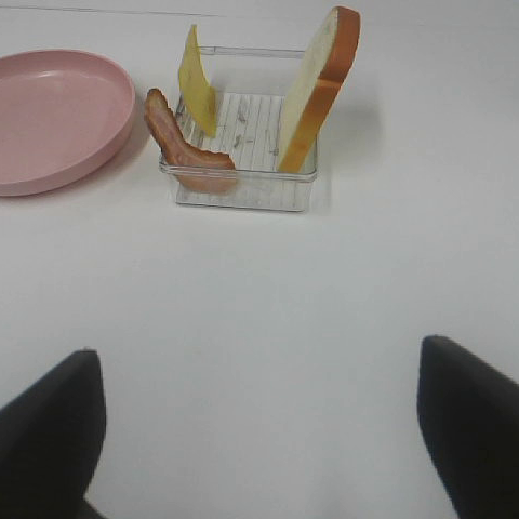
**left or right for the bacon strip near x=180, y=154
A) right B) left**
B) left

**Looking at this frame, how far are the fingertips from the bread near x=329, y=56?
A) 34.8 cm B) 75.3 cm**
A) 34.8 cm

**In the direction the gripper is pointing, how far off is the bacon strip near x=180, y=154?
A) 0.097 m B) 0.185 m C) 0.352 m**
C) 0.352 m

